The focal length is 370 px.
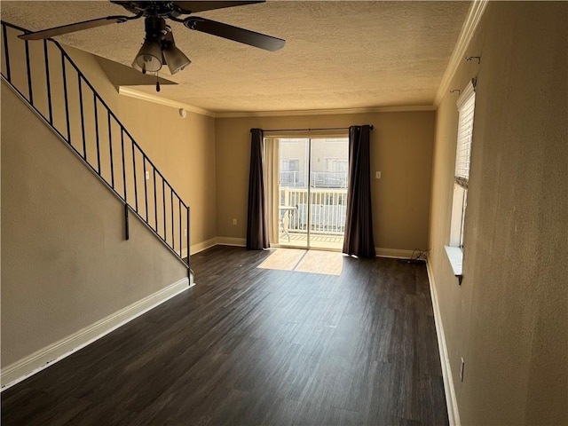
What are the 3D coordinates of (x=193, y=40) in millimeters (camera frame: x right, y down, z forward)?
(-639, -1224, 2604)

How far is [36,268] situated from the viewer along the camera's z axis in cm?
256

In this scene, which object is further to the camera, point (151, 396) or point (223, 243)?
point (223, 243)

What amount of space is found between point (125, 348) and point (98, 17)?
2353mm

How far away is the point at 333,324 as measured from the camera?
3.36 meters

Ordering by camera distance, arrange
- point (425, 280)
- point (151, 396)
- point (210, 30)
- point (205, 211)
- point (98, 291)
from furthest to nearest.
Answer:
point (205, 211) > point (425, 280) > point (98, 291) > point (151, 396) > point (210, 30)

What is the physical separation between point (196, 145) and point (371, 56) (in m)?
3.76

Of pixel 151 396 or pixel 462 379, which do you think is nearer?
pixel 462 379

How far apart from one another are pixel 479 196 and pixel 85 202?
2747mm

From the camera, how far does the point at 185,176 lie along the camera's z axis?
5734 mm

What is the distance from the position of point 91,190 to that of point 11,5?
4.26 ft

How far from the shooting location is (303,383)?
2.43 meters

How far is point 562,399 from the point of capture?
71 cm

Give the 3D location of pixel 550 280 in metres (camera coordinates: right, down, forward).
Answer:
(0.59, 0.15, 0.81)

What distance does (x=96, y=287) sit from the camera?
3.05m

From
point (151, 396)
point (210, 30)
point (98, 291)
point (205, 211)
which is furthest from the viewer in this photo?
point (205, 211)

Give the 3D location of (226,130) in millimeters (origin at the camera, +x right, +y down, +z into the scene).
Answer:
(-1008, -1461, 6465)

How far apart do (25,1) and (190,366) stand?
248cm

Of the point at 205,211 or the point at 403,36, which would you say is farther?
the point at 205,211

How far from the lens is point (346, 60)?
3.02 m

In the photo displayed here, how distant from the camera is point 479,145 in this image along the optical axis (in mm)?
1891

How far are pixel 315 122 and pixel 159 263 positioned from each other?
3.48 metres

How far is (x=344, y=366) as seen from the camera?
2646mm
